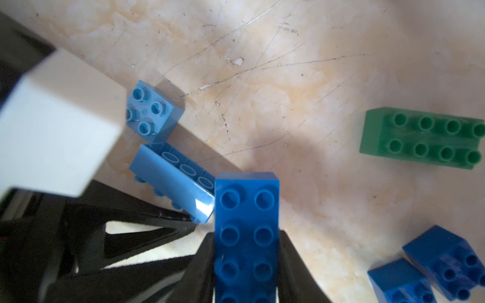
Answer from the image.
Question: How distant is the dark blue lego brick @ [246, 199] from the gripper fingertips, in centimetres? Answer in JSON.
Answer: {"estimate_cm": 3.0}

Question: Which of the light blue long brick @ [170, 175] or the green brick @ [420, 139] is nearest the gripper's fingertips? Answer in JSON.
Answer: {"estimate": "light blue long brick"}

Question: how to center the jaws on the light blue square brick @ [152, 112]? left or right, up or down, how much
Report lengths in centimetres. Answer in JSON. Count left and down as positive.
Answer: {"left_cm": 6.6, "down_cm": -5.6}

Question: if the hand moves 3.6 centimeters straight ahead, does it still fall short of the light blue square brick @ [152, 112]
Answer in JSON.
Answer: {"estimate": true}

